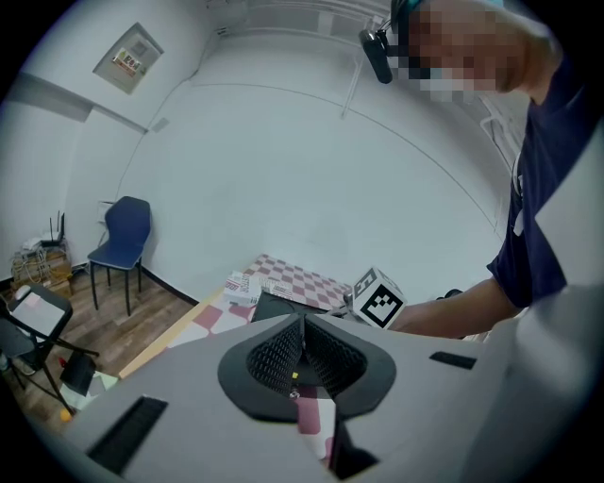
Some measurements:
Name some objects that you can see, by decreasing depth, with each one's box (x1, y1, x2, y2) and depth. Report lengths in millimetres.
1. white box: [223, 272, 262, 308], 457 mm
2. white box: [352, 267, 407, 329], 186 mm

